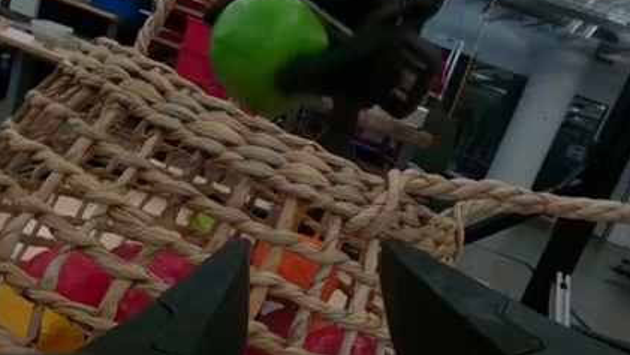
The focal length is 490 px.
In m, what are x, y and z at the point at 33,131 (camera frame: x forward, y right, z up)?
(0.203, -0.124, 0.020)

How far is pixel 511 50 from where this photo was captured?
4810 mm

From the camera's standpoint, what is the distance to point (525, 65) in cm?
486.9

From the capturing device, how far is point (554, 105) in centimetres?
484.9

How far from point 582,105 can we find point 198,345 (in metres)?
5.520

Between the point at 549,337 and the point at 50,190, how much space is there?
0.174 metres

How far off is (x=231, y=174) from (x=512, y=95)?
202.77 inches

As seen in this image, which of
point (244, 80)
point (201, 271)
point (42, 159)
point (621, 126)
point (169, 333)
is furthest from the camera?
point (621, 126)

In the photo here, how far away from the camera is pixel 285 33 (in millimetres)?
290

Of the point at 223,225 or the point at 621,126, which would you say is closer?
the point at 223,225

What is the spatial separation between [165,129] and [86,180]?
38 millimetres

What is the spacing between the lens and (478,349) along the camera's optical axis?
0.068m

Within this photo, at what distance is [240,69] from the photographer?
280mm

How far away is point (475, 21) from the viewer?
430.5 centimetres

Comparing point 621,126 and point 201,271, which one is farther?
point 621,126

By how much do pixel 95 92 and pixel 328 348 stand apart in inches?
5.84

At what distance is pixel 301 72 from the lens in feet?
0.975

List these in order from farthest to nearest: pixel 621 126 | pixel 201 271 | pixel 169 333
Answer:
1. pixel 621 126
2. pixel 201 271
3. pixel 169 333

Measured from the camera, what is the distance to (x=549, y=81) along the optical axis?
4.829 metres

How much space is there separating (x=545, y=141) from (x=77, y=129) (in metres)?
5.252

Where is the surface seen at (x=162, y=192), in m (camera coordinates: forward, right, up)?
(0.190, -0.061, -0.006)

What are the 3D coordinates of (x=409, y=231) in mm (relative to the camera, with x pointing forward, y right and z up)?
(228, 43, -25)

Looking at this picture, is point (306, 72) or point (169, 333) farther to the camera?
point (306, 72)
